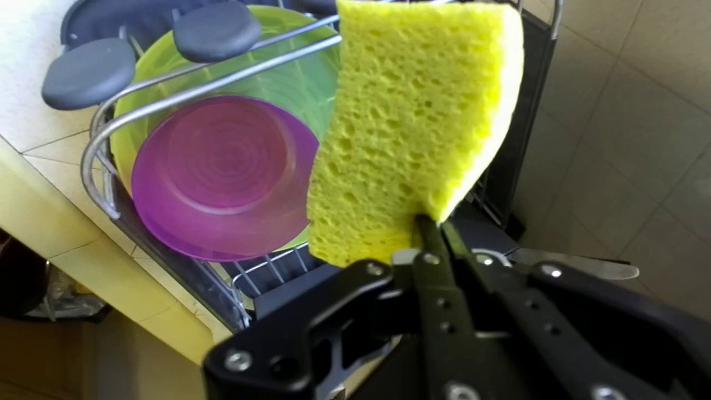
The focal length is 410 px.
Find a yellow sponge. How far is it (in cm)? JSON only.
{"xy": [411, 117], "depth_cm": 14.7}
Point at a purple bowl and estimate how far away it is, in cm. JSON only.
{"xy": [222, 166], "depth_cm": 29.9}
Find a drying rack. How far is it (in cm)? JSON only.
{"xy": [216, 32], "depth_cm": 18.5}
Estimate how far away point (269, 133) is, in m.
0.297
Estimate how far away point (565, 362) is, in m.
0.077
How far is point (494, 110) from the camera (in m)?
0.135
